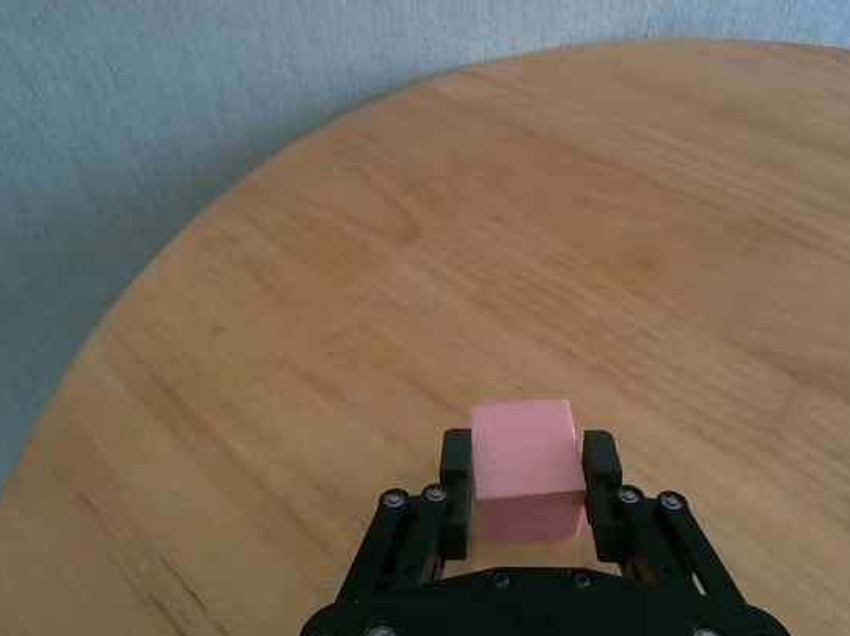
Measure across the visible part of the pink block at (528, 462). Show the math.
True size: about 4.2 cm
Edge pixels: (526, 402), (531, 541)
Apparent size = sqrt((531 - 526)^2 + (541 - 402)^2) = 139 px
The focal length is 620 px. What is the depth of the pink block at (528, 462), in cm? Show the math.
Depth = focal length * true size / apparent size = 620 * 4.2 / 139 = 18.7 cm
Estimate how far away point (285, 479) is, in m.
0.201
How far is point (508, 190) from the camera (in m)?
0.309
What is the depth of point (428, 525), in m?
0.135
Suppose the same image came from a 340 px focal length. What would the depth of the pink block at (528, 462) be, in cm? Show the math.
Depth = focal length * true size / apparent size = 340 * 4.2 / 139 = 10.3 cm
